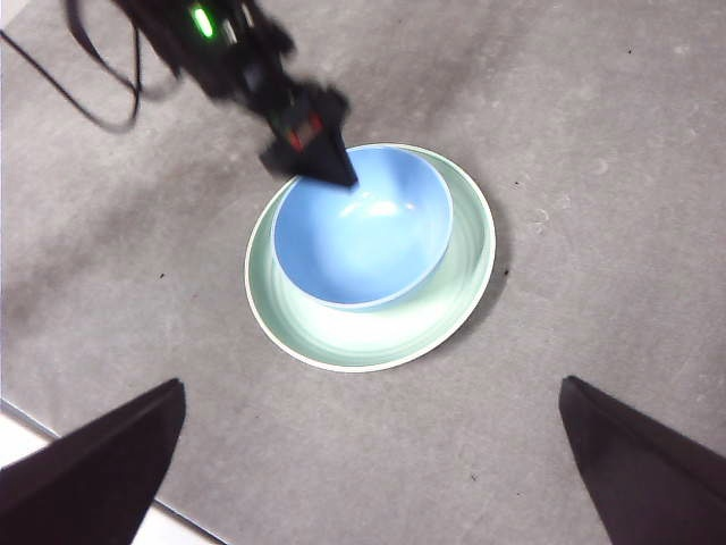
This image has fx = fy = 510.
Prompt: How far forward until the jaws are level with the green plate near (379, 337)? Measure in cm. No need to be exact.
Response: The green plate near (379, 337) is 24 cm ahead.

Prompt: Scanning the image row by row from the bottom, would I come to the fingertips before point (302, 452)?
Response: No.

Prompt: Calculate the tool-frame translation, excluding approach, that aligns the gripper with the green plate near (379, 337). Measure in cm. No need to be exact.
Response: Move the gripper 1 cm to the right and 12 cm down.

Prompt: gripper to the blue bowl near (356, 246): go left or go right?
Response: My answer: left.

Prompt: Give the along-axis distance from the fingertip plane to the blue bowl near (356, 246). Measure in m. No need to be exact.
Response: Still 0.30 m.

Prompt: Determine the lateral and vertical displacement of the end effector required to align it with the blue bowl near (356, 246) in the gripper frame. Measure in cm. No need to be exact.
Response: To line the gripper up with the blue bowl near (356, 246) in its own frame, it should move 1 cm to the left and 6 cm down.

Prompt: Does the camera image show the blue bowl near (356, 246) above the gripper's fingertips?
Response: Yes.

